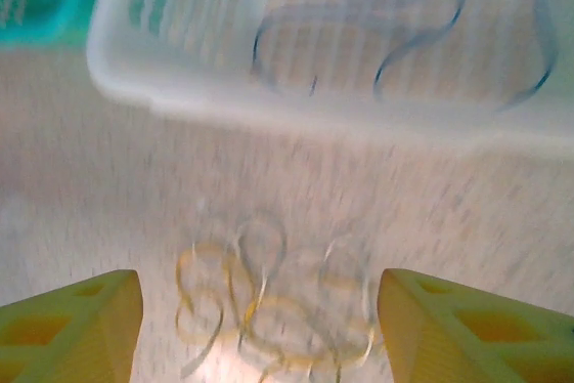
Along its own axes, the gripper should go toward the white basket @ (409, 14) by 93 millimeters to the right and 34 millimeters up.
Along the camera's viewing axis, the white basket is 243 millimeters out.
